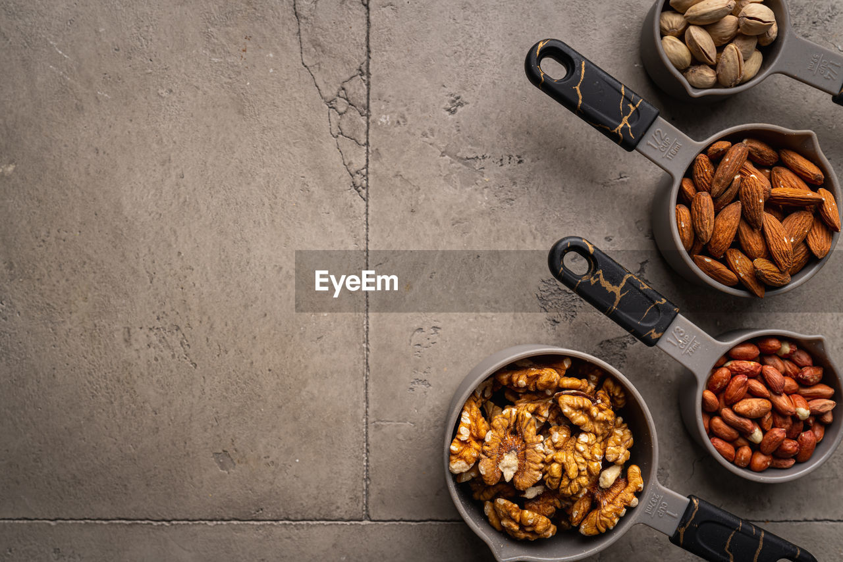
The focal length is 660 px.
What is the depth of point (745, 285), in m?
0.313
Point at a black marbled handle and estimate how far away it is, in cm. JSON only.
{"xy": [592, 93], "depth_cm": 30.1}
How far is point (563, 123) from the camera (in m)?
0.344
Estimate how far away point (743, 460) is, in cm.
31.3
